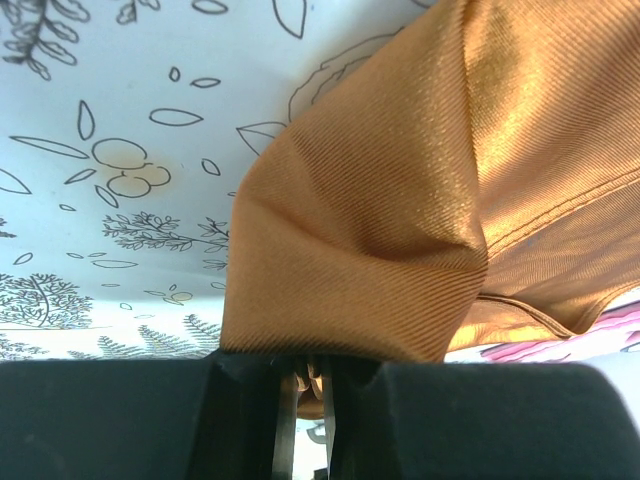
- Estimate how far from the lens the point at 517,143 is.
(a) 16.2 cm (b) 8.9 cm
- b
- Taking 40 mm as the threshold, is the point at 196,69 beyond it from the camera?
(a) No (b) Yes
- b
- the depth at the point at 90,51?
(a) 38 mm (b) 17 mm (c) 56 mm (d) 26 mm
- c
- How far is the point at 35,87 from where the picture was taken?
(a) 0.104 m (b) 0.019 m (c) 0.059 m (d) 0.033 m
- c
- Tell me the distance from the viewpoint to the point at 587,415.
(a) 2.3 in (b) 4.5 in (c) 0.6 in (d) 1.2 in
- d
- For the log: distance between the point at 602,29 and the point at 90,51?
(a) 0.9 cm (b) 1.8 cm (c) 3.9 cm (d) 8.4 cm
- d
